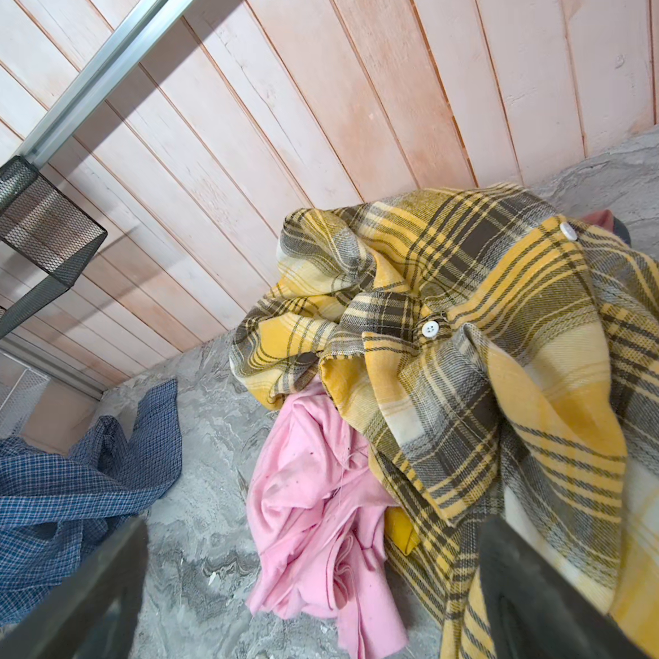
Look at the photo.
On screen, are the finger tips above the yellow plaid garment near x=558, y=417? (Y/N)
N.
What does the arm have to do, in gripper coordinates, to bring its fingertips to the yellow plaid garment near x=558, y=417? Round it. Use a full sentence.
The TCP reaches the yellow plaid garment near x=558, y=417 after a tool-frame translation of 0.12 m to the right, 0.04 m down and 0.08 m forward.
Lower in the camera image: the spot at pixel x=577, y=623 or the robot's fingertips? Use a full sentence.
In the camera image, the spot at pixel x=577, y=623 appears lower than the robot's fingertips.
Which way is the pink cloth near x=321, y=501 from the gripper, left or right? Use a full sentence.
For alignment with the pink cloth, the direction of travel is right.
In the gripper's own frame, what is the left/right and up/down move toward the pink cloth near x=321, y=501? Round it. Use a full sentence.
The sideways and vertical offset from the gripper's axis to the pink cloth near x=321, y=501 is 0.01 m to the right and 0.19 m down.
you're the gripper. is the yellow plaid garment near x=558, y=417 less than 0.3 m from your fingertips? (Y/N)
Y
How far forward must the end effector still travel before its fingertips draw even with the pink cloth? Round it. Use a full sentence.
The along-axis distance from the fingertips to the pink cloth works out to 0.16 m.
